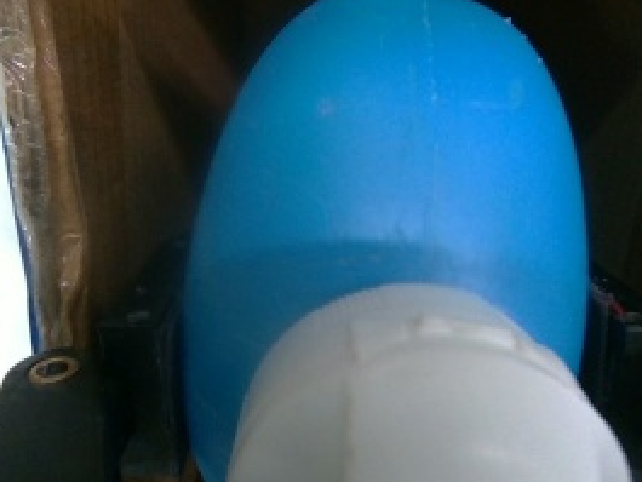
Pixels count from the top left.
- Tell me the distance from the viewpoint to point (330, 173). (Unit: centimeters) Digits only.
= 7.2
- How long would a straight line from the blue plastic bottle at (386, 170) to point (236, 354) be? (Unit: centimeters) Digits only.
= 3.4
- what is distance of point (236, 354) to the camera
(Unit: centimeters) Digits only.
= 7.6
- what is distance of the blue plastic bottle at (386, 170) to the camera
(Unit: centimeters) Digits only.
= 7.1
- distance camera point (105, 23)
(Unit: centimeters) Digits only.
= 7.8
